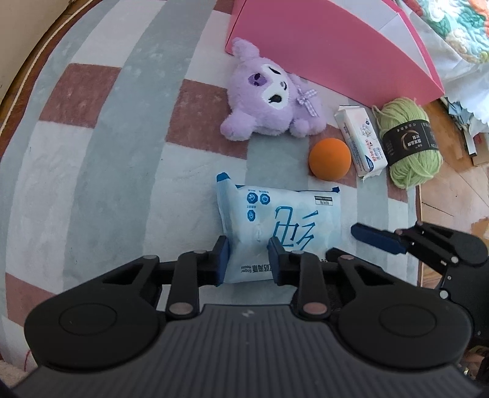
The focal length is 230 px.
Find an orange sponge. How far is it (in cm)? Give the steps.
Location: (329, 157)
Edges: (330, 137), (330, 181)
Apparent size = 181 − 137 = 44 px
True size ≈ 4.1 cm
Depth = focal length × true size / apparent size = 230 × 4.1 / 44 = 21.4 cm
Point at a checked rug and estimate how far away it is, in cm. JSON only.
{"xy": [122, 171], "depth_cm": 15.8}
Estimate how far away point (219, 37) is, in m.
0.22
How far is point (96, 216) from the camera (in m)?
0.14
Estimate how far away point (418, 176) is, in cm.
22.4
